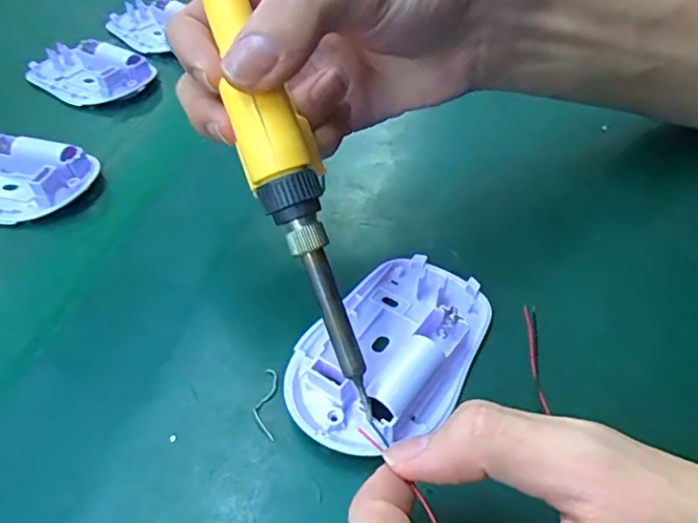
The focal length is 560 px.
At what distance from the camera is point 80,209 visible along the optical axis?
29.0 centimetres

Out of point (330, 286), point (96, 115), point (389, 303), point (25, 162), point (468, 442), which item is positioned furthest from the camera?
point (96, 115)

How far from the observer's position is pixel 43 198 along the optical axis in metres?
0.285

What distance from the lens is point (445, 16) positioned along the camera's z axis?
20.3 centimetres

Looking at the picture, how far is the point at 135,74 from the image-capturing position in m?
0.367

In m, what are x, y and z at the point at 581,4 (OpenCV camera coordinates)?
(0.099, -0.110, 0.240)

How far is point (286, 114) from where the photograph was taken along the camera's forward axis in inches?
6.71

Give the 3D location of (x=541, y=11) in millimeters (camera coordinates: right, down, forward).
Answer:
(79, -102, 230)

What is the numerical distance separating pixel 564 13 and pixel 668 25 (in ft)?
0.192

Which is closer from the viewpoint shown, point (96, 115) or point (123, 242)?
point (123, 242)

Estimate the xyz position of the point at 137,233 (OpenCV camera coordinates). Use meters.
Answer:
(-0.105, -0.014, 0.277)

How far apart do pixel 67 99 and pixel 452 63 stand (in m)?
0.264

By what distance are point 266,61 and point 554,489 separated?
0.141 metres

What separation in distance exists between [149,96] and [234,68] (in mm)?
232

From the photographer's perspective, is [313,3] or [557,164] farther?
[557,164]

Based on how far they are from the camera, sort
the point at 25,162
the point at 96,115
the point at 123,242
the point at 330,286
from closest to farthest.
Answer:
the point at 330,286 → the point at 123,242 → the point at 25,162 → the point at 96,115

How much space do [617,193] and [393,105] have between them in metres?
0.156

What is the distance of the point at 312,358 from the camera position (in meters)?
0.220

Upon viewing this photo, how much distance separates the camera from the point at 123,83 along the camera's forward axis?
362mm

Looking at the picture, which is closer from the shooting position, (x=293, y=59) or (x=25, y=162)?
(x=293, y=59)

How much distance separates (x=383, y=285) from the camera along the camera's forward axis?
24.7 cm

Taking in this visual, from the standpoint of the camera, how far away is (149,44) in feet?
1.349

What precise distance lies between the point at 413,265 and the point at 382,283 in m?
0.017
